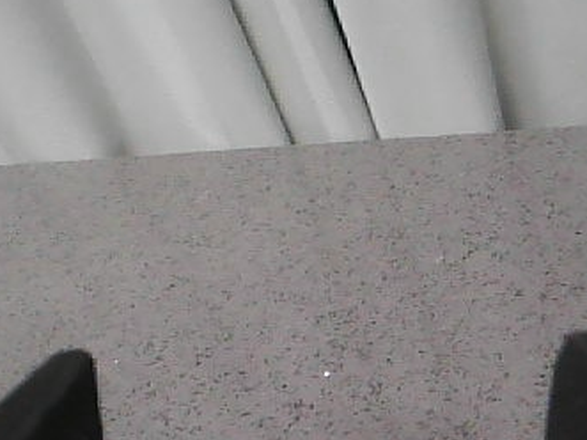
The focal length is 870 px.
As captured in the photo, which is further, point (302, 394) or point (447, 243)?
point (447, 243)

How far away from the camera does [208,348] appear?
53.2 centimetres

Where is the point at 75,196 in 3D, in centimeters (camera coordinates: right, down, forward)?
(-18.5, -2.1, 74.8)

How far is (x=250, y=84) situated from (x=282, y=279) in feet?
0.612

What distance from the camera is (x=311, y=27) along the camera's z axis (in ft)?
2.004

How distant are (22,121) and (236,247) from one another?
0.991ft

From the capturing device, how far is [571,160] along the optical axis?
1.837 ft

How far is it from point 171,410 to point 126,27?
327mm

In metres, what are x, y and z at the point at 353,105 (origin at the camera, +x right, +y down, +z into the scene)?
(0.046, -0.086, 0.650)

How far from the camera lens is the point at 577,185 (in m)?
0.539

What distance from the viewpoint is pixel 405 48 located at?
59.4cm

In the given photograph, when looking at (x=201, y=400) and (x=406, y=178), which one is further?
(x=406, y=178)

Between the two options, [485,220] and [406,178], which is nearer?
[485,220]

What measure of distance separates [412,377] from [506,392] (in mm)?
51

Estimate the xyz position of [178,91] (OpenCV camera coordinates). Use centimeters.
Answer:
(-9.4, -10.5, 70.6)

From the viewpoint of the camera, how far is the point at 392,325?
495 mm

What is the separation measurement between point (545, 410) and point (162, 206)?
365mm

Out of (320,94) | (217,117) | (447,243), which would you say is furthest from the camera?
(217,117)

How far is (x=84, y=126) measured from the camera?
0.777m

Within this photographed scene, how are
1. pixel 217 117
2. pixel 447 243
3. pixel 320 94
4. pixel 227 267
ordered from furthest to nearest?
pixel 217 117 → pixel 320 94 → pixel 227 267 → pixel 447 243

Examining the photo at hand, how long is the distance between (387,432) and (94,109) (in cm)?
44.3

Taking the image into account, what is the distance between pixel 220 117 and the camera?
0.704m

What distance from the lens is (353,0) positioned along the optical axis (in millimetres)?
582
